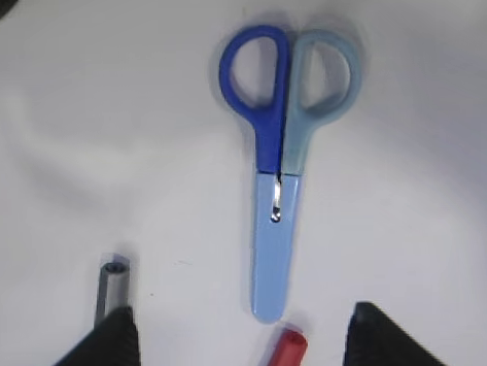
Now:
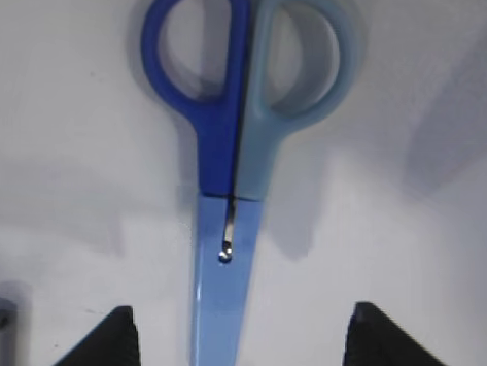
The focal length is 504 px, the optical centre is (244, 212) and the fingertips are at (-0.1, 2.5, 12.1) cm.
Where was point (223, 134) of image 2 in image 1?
[273, 129]
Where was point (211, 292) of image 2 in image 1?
[265, 246]
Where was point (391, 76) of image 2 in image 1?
[388, 87]
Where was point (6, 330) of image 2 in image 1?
[124, 274]
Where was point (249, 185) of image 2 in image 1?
[291, 164]
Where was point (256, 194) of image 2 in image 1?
[297, 171]
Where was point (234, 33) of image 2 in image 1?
[279, 63]
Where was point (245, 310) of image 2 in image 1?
[292, 260]
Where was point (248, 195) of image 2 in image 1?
[291, 171]
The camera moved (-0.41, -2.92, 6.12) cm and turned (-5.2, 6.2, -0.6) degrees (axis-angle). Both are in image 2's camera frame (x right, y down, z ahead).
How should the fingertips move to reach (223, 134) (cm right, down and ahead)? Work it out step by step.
Match in image 1: (273, 129)
Lens distortion: small
Corrected for the turn = (273, 129) rotated by (5.2, -6.2, 0.6) degrees = (220, 81)
Shift in y = 81 − 134 = -53 px
Pixels from centre = 81 − 212 = -131 px
Depth = (focal length × move down − pixels from centre × move ahead) ÷ shift = (504 × (-2.92) − (-131) × 6.12) ÷ (-53) = (-1471.68 − (-801.72)) ÷ (-53) = -669.96 ÷ (-53) = 12.6 cm
Right of the camera = (x − centre x) × depth ÷ focal length = (223 − 244) × 12.6 ÷ 504 = -0.5 cm
Down from the camera = (y − centre y) × depth ÷ focal length = (134 − 212) × 12.6 ÷ 504 = -1.9 cm
Offset = (right, down, depth) − fingertips = (-0.5, -1.9, 12.6) − (-0.1, 2.5, 12.1) = (-0.4, -4.4, 0.5) cm
Between the fingers? no
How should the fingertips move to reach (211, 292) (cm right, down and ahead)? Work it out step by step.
Match in image 1: (265, 246)
Lens distortion: small
Corrected for the turn = (265, 246) rotated by (5.2, -6.2, 0.6) degrees = (210, 200)
Shift in y = 200 − 292 = -92 px
Pixels from centre = 200 − 212 = -12 px
Depth = (focal length × move down − pixels from centre × move ahead) ÷ shift = (504 × (-2.92) − (-12) × 6.12) ÷ (-92) = (-1471.68 − (-73.44)) ÷ (-92) = -1398.24 ÷ (-92) = 15.2 cm
Right of the camera = (x − centre x) × depth ÷ focal length = (211 − 244) × 15.2 ÷ 504 = -1.0 cm
Down from the camera = (y − centre y) × depth ÷ focal length = (292 − 212) × 15.2 ÷ 504 = 2.4 cm
Offset = (right, down, depth) − fingertips = (-1.0, 2.4, 15.2) − (-0.1, 2.5, 12.1) = (-0.9, -0.1, 3.1) cm
Between the fingers? no
